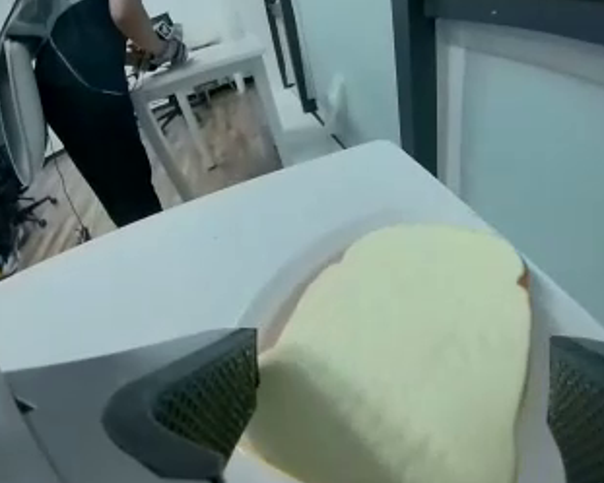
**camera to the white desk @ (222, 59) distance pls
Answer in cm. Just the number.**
100

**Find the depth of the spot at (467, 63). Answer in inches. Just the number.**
20

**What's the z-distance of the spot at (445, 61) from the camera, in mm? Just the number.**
558

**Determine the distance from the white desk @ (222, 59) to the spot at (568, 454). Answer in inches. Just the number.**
49

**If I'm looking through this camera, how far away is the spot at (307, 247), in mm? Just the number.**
206

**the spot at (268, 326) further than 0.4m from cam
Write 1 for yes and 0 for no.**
0

